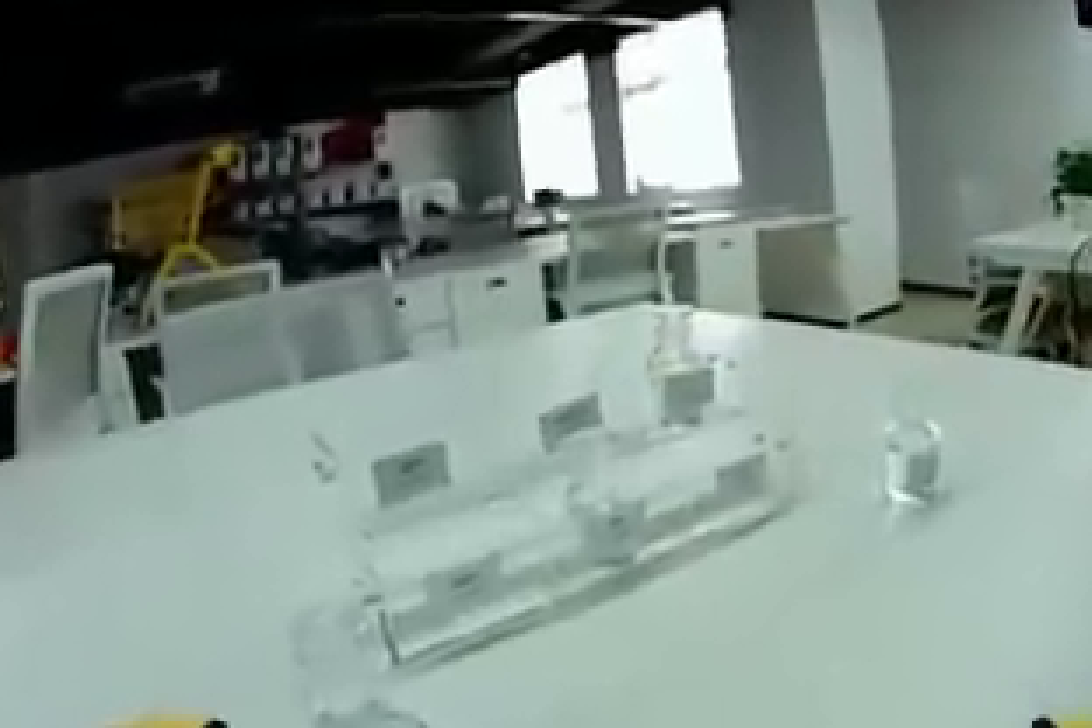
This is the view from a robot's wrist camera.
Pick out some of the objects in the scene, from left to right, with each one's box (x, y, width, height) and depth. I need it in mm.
white office chair: [14, 262, 98, 193]; 1219 mm
white office chair: [144, 259, 140, 63]; 2035 mm
white office chair: [158, 290, 140, 123]; 1139 mm
white office chair: [273, 273, 137, 109]; 1254 mm
white office chair: [556, 203, 112, 115]; 3059 mm

